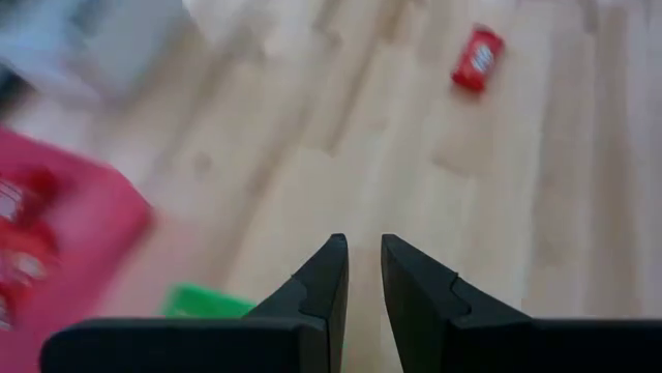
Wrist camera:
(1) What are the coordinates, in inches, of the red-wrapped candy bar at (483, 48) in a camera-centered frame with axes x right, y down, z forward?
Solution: (6.0, -5.7, 13.4)
